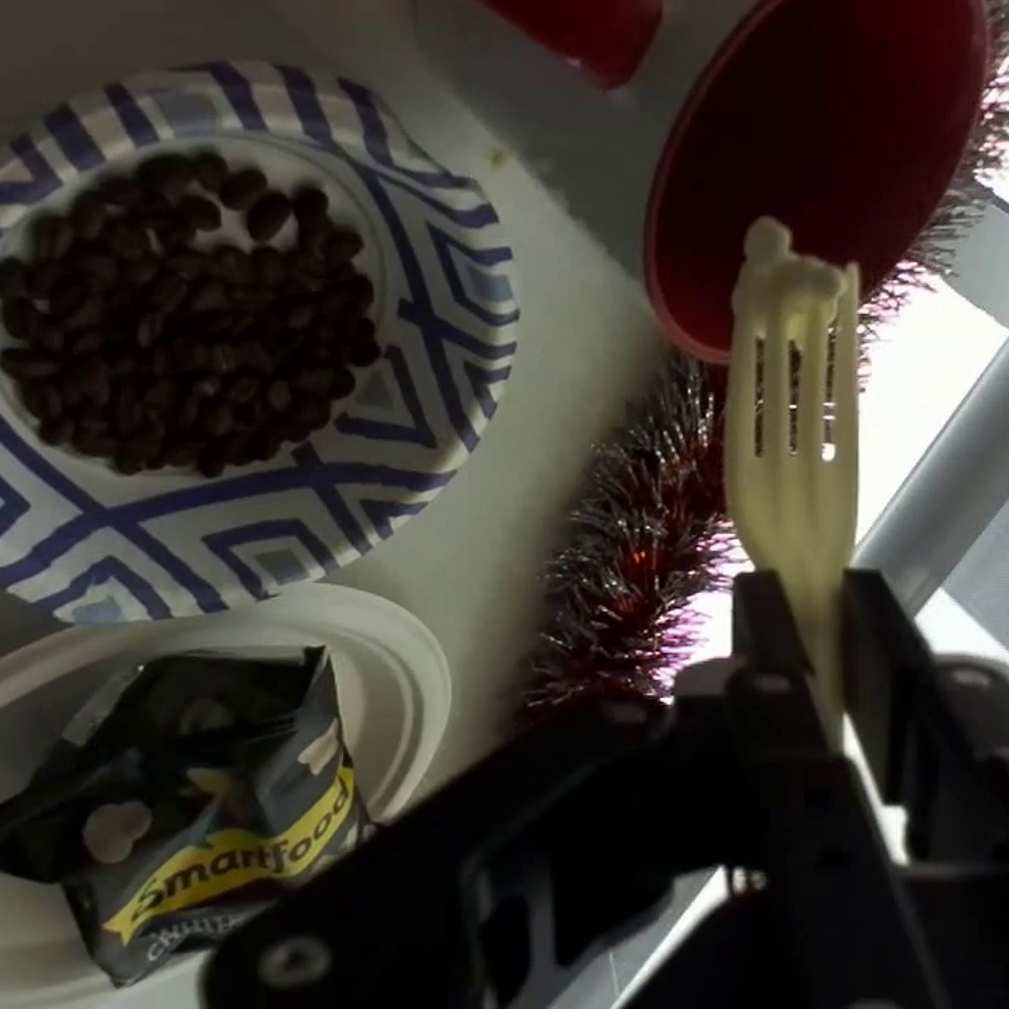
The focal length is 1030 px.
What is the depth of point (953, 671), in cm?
12.8
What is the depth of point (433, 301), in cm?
28.2
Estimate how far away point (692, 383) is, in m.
0.383
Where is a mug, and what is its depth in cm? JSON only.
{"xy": [814, 156], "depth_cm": 23.9}
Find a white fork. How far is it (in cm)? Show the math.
Location: (791, 464)
Edges: (724, 484), (858, 486)
Apparent size = sqrt((858 - 724)**2 + (486 - 484)**2) = 134 px
Physical size ~ 2.3 cm
Distance from the camera = focal length * physical size / apparent size = 1030 * 2.3 / 134 = 17.7 cm
